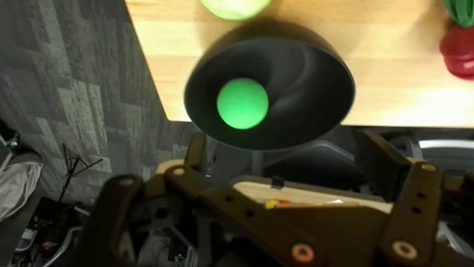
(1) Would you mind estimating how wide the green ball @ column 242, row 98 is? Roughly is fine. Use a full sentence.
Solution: A gripper closing on the green ball @ column 242, row 98 needs an opening of about 6 cm.
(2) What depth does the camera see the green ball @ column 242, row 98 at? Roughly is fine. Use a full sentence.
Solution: The green ball @ column 242, row 98 sits 29 cm from the camera.
